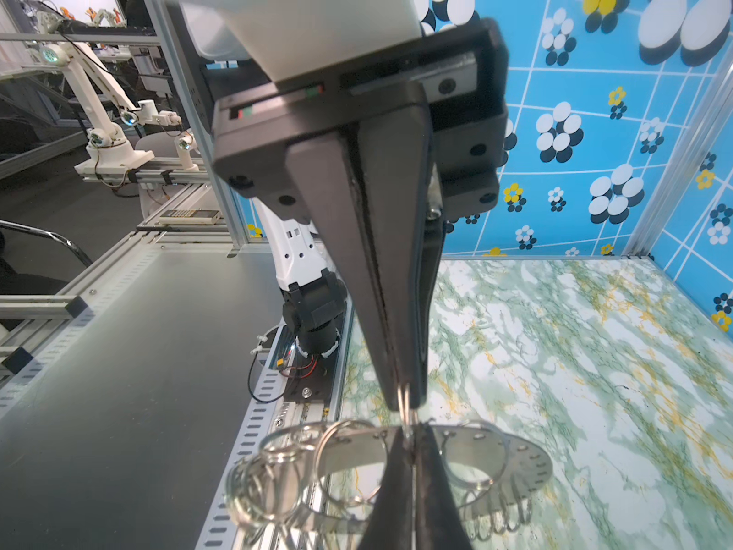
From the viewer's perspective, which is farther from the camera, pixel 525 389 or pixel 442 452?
pixel 525 389

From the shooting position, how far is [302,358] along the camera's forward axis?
520 mm

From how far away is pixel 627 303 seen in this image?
0.59 meters

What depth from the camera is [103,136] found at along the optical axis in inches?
40.40

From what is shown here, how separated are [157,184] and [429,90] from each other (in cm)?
122.5

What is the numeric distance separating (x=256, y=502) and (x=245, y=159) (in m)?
0.11

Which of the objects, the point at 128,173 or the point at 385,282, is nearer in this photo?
the point at 385,282

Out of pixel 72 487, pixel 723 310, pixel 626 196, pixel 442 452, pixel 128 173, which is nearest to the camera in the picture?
pixel 442 452

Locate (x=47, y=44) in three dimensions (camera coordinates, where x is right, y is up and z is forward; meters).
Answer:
(-0.782, 0.532, 0.856)

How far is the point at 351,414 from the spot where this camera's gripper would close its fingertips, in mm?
386

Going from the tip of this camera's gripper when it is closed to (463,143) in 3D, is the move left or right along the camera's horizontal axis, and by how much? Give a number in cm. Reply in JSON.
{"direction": "right", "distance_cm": 2.6}

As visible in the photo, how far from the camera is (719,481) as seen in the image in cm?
35.2

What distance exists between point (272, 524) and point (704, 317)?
842 mm

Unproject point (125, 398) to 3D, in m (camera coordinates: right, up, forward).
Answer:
(-0.348, -0.167, 0.499)

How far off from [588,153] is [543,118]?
0.14 meters

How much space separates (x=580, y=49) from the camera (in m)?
0.51

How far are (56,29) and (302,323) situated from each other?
2.735 ft

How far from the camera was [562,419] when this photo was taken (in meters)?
0.43

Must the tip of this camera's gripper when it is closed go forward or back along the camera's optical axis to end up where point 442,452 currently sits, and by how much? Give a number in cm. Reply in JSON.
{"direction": "forward", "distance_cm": 2.1}

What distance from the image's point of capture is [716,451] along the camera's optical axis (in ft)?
1.24

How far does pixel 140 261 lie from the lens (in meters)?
0.74

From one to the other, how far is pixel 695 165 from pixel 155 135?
1.54 metres

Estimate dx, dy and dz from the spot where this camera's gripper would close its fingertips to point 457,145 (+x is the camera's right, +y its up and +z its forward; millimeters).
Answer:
(23, 96, 20)

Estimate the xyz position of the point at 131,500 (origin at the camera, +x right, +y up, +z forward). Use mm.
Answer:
(-270, -244, 399)

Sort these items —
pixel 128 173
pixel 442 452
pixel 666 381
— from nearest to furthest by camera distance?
pixel 442 452 → pixel 666 381 → pixel 128 173

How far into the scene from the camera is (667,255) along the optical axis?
2.211 feet

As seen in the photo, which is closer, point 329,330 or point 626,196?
point 329,330
